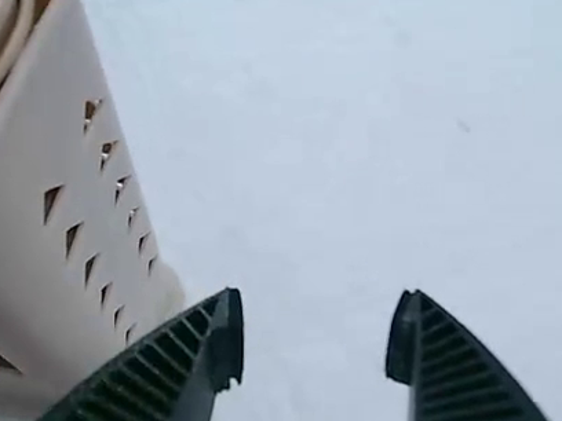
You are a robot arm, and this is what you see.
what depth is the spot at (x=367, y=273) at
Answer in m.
It's about 0.264 metres away.
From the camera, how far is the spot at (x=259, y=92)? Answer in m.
0.319 metres from the camera.
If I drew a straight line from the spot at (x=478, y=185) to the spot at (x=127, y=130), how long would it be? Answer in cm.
They're about 17.0 centimetres apart.
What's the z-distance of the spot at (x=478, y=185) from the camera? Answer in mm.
I'd estimate 285 millimetres.
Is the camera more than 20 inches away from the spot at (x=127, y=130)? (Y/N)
N
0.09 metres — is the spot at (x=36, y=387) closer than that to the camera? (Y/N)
N
